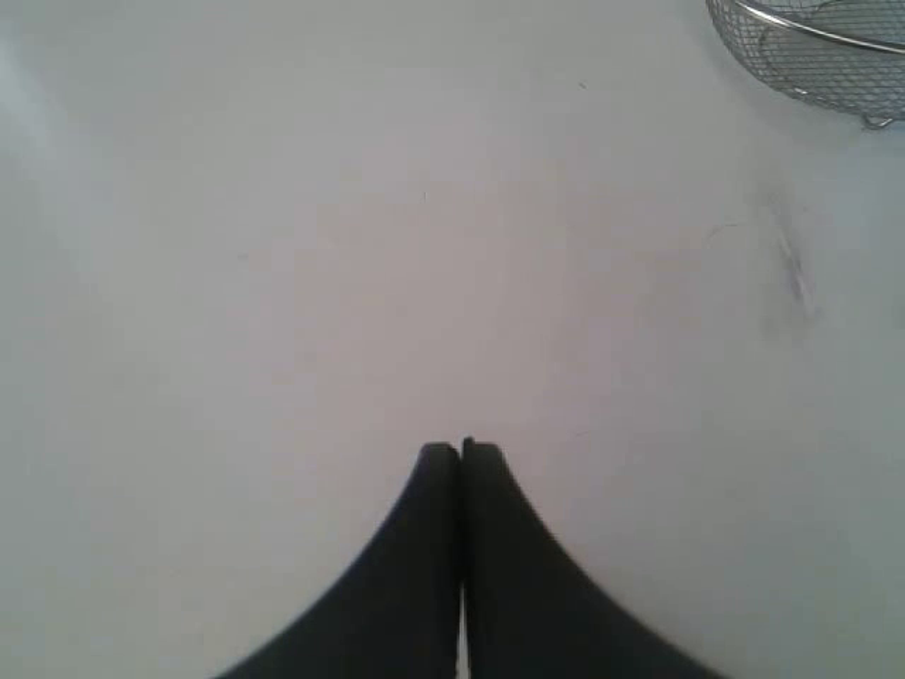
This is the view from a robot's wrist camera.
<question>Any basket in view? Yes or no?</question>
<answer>yes</answer>
